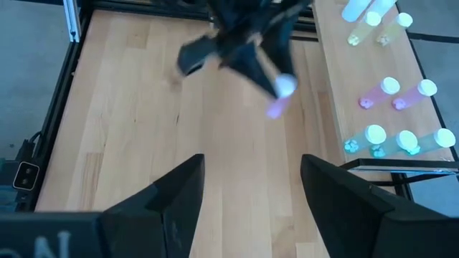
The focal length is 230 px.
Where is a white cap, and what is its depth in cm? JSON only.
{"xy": [375, 132], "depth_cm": 31.4}
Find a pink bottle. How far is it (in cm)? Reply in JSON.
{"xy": [424, 90], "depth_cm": 35.6}
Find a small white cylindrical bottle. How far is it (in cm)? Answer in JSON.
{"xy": [370, 21], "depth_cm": 40.2}
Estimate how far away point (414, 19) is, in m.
2.050
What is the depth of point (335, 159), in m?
0.520
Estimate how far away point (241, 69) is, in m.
0.271
